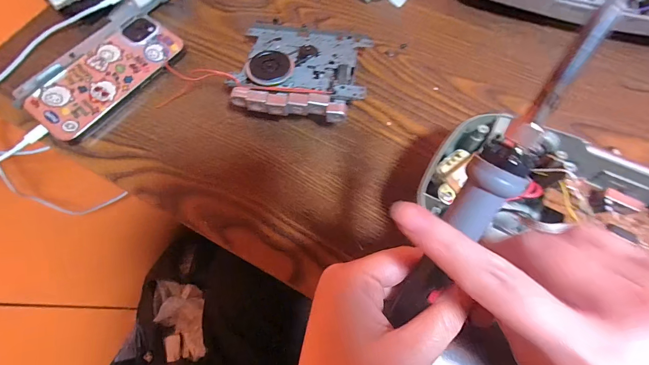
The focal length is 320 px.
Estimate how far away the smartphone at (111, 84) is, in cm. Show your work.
Opposite edges: (41, 125), (162, 26)
True size parallel to the image plane: about 14.9 cm
Size in pixels = sqrt((162 - 41)^2 + (125 - 26)^2) = 156 px
Distance = focal length * true size / size in pixels = 320 * 14.9 / 156 = 30.6 cm
